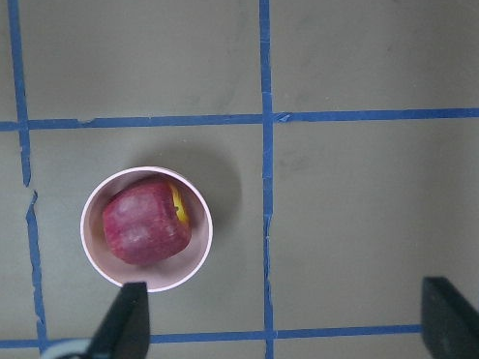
Measured across, the apple @ <146, 227> comes to 75 mm.
The camera is separated from the pink bowl @ <170, 272> by 433 mm.
The pink bowl @ <170, 272> lies at a distance from the apple @ <146, 227> of about 63 mm.
